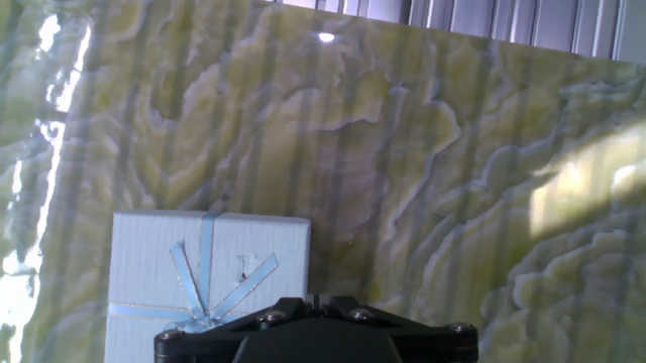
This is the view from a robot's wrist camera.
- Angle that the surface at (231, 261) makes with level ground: 1 degree
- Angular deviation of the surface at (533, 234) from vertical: 90 degrees
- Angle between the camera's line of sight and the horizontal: 89 degrees
